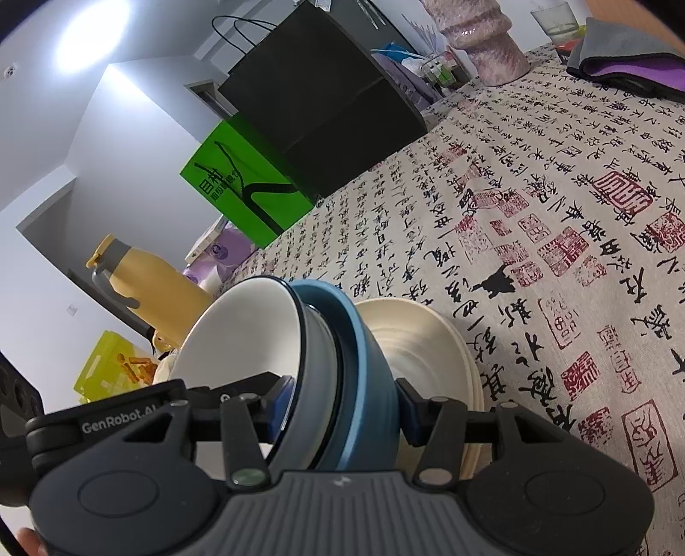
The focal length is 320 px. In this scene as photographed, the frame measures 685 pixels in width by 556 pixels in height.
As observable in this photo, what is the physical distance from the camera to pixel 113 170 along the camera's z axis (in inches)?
97.73

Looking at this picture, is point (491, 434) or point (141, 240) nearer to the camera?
point (491, 434)

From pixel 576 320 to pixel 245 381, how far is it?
19.0 centimetres

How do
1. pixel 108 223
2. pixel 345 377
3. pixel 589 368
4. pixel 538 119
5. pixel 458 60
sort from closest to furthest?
1. pixel 345 377
2. pixel 589 368
3. pixel 538 119
4. pixel 458 60
5. pixel 108 223

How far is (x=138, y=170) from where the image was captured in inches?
99.71

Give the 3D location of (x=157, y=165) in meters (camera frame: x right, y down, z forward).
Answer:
(-1.850, -1.423, 2.534)

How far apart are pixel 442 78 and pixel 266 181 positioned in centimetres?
163.9

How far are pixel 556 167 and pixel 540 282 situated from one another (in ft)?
0.463

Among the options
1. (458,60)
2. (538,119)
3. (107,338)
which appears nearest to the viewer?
(538,119)

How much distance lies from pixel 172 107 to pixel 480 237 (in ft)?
10.895

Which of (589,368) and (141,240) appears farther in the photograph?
(141,240)

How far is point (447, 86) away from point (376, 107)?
1.651 metres

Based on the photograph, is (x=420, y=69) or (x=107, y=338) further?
(x=420, y=69)

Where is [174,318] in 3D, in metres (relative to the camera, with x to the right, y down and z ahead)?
(-0.370, 0.022, 0.627)

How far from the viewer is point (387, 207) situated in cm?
42.5

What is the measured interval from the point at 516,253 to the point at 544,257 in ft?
0.085

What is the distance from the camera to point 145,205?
2.799 m

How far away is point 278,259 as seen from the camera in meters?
0.599

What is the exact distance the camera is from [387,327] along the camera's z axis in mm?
234

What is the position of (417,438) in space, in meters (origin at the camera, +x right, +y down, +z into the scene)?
(0.024, 0.043, 0.097)

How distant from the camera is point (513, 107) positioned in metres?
0.356

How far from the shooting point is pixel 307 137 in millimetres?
545

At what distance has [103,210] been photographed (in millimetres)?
2773
